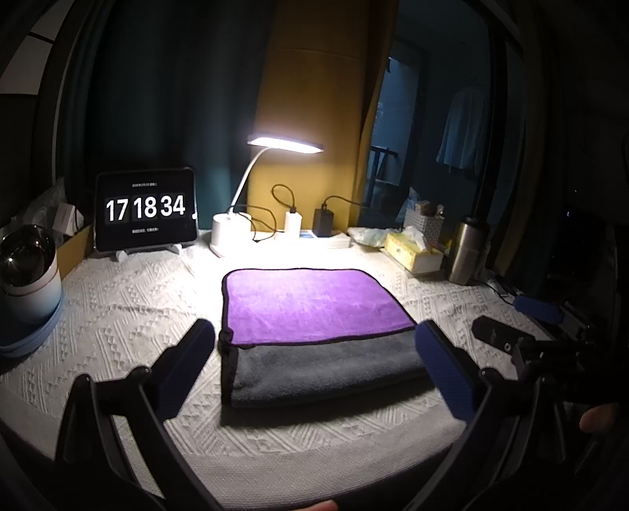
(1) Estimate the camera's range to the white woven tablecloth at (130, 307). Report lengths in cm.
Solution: The depth is 28.4 cm.
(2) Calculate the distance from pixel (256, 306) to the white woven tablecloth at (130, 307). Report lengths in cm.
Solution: 20.6 cm or so.
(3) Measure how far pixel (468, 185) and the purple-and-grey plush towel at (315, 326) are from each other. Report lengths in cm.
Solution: It's about 199.0 cm.
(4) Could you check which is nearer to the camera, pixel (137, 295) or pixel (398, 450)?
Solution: Pixel (398, 450) is the nearer one.
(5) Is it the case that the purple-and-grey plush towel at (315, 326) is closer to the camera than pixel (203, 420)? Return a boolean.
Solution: false
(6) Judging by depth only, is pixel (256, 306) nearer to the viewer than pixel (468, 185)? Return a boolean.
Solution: true
